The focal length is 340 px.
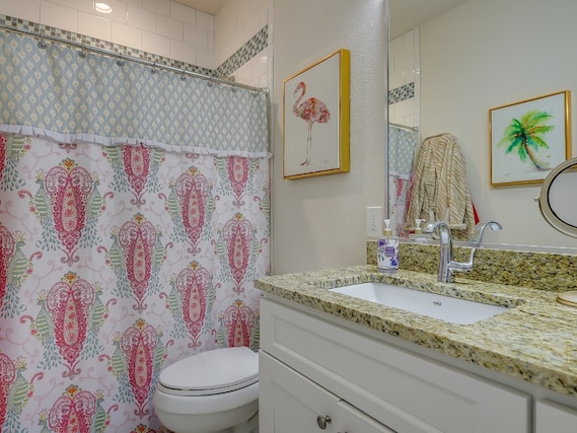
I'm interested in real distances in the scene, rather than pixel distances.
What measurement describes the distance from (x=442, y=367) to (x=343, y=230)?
35.9 inches

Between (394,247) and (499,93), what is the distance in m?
0.56

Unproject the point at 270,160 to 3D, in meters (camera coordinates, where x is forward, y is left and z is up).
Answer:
(1.95, 0.11, 0.32)

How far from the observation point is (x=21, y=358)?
4.27 feet

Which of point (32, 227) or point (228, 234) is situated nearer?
point (32, 227)

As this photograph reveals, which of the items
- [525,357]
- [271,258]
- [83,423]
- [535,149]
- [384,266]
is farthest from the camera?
[271,258]

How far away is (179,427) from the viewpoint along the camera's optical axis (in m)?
1.26

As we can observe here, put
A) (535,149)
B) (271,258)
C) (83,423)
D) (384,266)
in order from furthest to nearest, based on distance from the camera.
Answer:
(271,258) > (83,423) > (384,266) > (535,149)

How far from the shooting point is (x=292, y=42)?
1757mm

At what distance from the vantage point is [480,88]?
1061 millimetres

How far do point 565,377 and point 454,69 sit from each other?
999 millimetres

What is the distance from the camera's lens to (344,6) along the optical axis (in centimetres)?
145

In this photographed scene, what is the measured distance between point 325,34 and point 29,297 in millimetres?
1676

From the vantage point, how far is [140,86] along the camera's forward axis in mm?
1549

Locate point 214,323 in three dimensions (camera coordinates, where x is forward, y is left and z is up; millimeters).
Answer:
(1760, 389, -564)

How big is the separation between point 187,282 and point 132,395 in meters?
0.56

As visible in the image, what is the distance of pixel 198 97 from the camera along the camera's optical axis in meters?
1.71

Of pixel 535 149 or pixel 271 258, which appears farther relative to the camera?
pixel 271 258

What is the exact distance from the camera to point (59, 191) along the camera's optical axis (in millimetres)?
1378

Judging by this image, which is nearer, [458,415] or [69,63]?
[458,415]

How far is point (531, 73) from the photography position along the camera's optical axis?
3.09 feet

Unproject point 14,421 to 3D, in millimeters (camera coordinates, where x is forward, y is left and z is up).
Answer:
(1295, 1071, -801)

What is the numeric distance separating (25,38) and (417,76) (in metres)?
1.50
